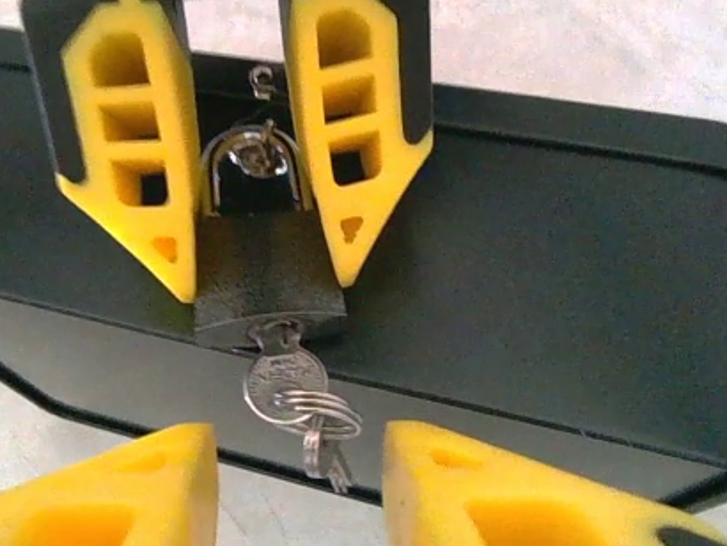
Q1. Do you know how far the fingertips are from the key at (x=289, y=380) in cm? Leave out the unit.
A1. 5.0

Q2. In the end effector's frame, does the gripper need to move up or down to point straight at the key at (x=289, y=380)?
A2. down

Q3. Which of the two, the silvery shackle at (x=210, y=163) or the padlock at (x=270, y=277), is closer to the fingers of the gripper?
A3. padlock

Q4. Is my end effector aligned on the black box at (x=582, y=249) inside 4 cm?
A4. No

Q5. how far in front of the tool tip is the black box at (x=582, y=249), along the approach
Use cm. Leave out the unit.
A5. 7.0

